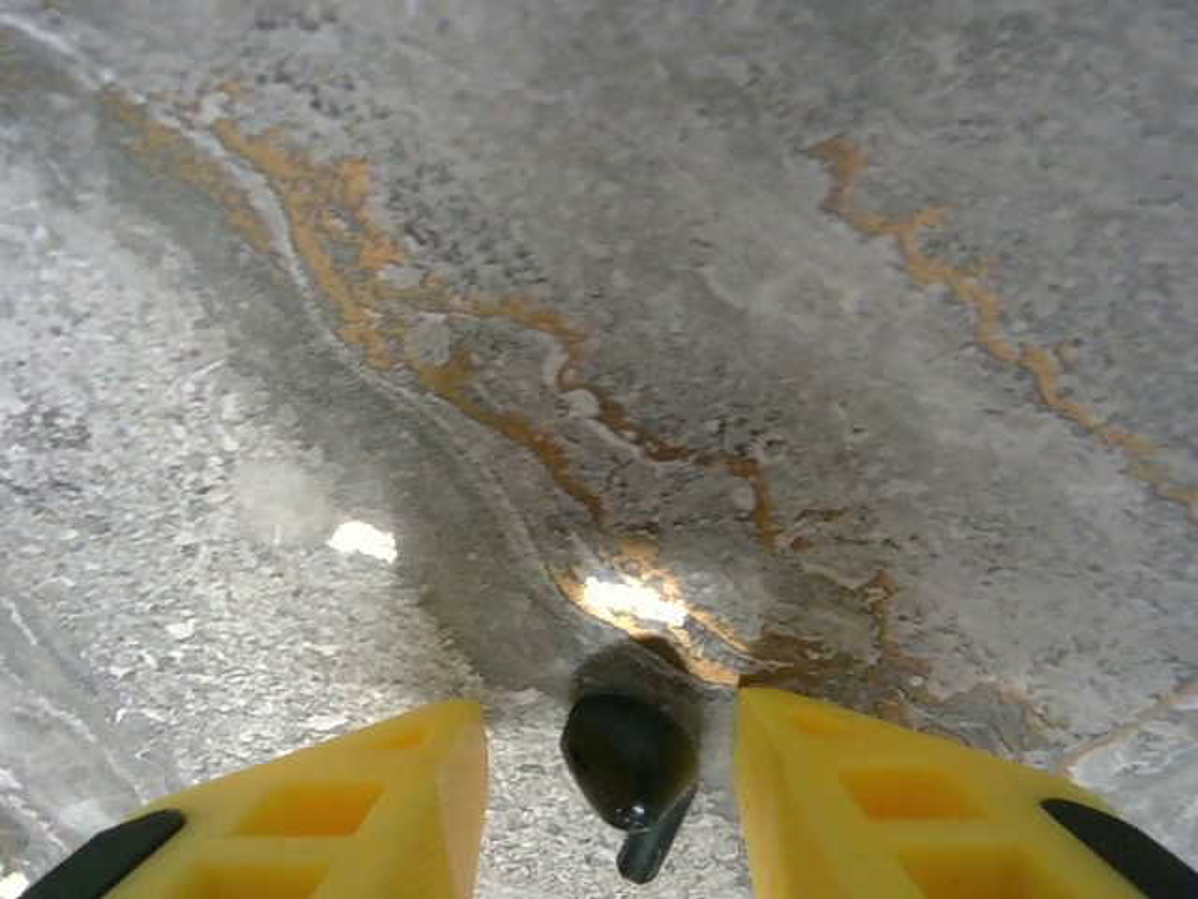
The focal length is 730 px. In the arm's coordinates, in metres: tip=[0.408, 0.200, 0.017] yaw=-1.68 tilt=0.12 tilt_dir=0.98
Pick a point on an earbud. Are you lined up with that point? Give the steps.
Earbud: at (631, 759)
Spot straight below the gripper: (609, 727)
Offset right in the image ~ 0.003 m
Offset up in the image ~ 0.001 m
Image right, in the arm's axes = (cos(yaw), sin(yaw)) = (cos(-1.68), sin(-1.68)) = (-0.109, -0.994)
Image up, in the arm's axes = (-sin(yaw), cos(yaw)) = (0.994, -0.109)
Move = offset right * image right + offset up * image up = 0.003 * (-0.109, -0.994) + 0.001 * (0.994, -0.109) = (0.001, -0.003) m
New position = tip + move = (0.408, 0.200) + (0.001, -0.003) = (0.409, 0.197) m
Length of the move = sqrt(0.001**2 + (-0.003)**2) = 0.003 m
Lined up (within 0.02 m)? 0.003 < 0.02, so yes
